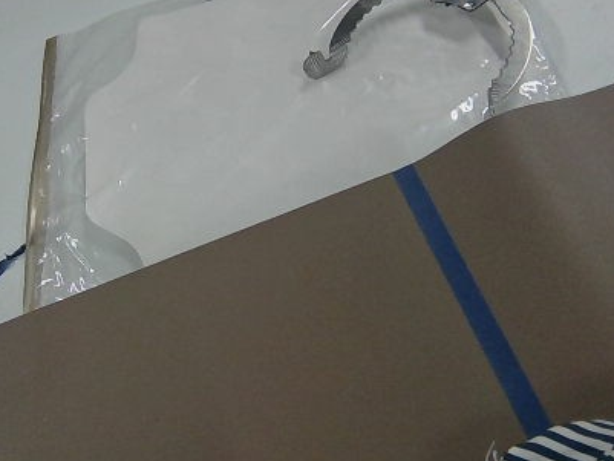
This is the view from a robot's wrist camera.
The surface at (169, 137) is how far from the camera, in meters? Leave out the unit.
0.509

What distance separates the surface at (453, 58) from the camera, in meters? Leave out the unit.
0.498

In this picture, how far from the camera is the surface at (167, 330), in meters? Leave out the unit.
0.325

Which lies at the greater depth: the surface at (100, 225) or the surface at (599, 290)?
surface at (100, 225)

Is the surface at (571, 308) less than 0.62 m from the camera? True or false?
True.

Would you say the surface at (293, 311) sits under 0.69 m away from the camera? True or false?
True.

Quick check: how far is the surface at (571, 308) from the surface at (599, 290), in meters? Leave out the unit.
0.013

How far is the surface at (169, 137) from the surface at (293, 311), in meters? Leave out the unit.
0.237

